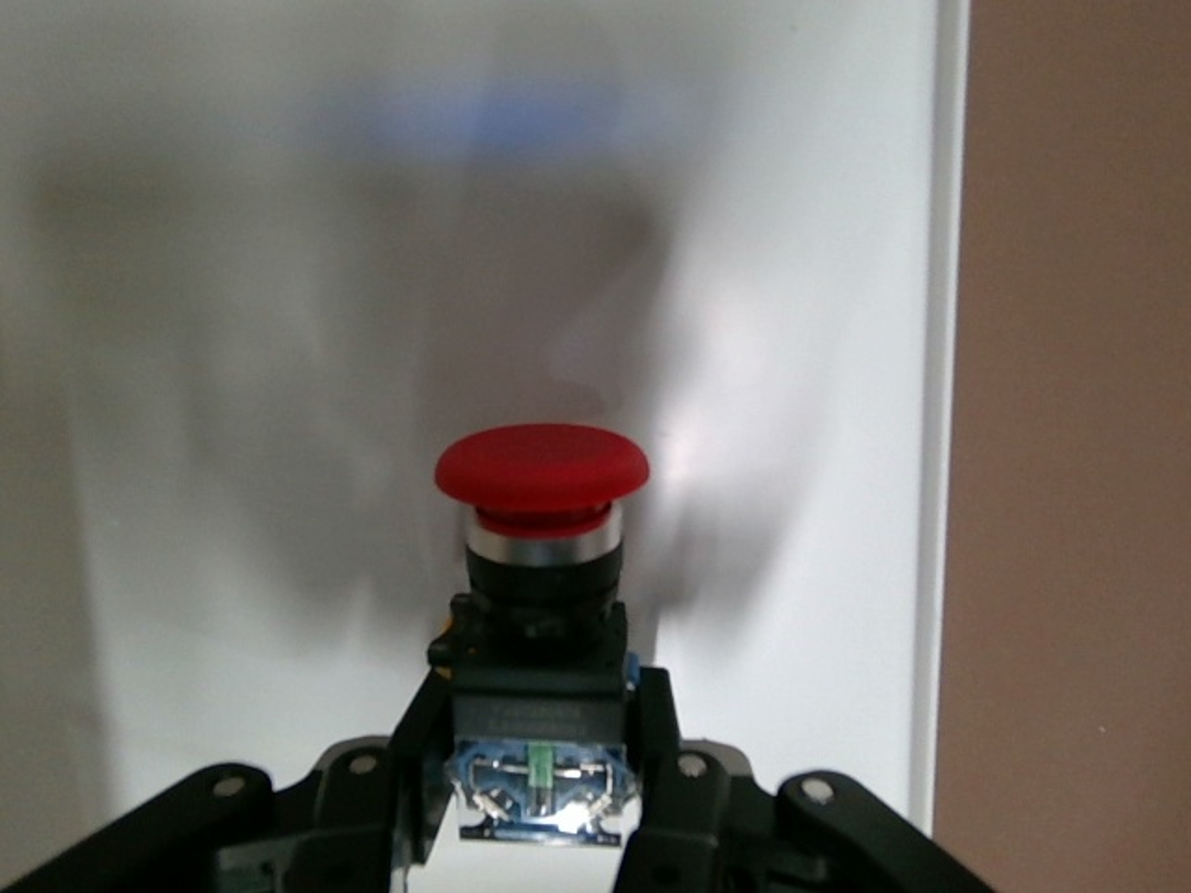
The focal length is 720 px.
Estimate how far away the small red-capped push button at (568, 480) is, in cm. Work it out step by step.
Physical size ~ 3.6 cm
Edges: (436, 480), (644, 480)
Apparent size = 644 - 436 = 208 px
Depth = focal length * physical size / apparent size = 720 * 3.6 / 208 = 12.5 cm
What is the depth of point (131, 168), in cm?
15.3
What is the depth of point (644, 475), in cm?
12.8
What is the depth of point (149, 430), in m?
0.164
